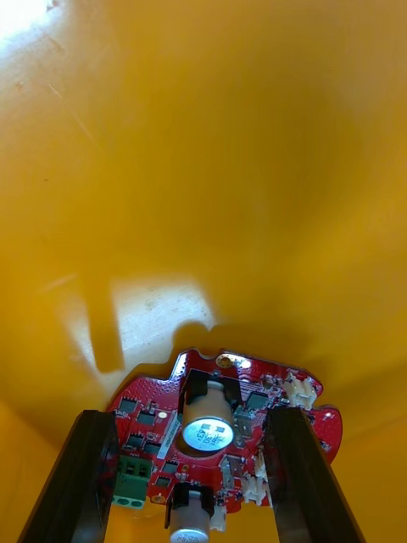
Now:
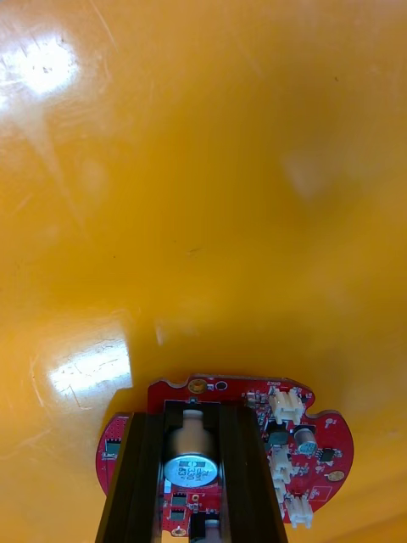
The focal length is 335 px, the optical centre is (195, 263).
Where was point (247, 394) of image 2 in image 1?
moved
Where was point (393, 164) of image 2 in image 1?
out of view
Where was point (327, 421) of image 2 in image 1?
moved
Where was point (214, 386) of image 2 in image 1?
moved
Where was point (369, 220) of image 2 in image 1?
out of view
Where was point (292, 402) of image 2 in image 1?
moved
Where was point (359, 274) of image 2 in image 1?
out of view
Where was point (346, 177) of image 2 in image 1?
out of view
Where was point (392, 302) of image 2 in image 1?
out of view
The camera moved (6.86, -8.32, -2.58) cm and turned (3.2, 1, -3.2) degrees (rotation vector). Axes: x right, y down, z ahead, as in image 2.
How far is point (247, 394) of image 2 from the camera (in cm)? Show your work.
Match in image 1: it moved, so can't triangulate
Depth by eye ≈ 10.6 cm
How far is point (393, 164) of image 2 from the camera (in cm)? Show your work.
Match in image 1: out of view, so can't triangulate
Depth by eye ≈ 8.5 cm
